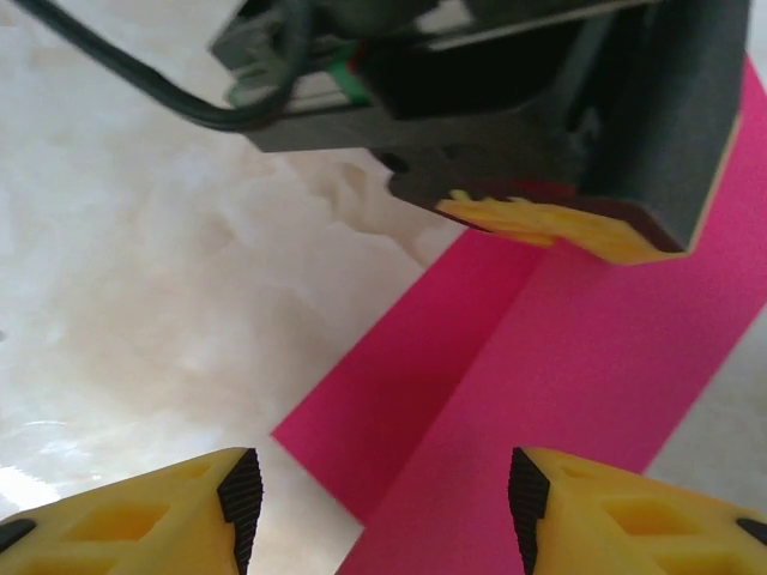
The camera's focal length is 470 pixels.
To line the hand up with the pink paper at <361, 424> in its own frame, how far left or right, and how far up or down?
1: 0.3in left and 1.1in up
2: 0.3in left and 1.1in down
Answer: 2: 0.3in left and 1.1in down
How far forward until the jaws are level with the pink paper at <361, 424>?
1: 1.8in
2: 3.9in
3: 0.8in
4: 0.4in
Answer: 1: 1.8in
